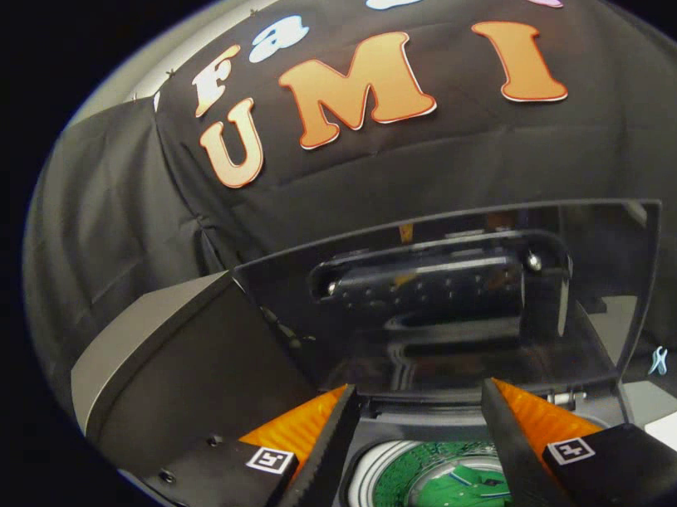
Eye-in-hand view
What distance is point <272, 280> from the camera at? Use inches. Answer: Depth: 10.6 in.
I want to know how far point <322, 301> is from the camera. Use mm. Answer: Approximately 256 mm.
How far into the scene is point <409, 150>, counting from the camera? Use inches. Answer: The depth is 23.6 in.
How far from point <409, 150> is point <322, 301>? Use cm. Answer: Best guess: 51.3 cm.
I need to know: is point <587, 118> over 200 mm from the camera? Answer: Yep
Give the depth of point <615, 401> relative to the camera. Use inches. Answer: Approximately 4.9 in.
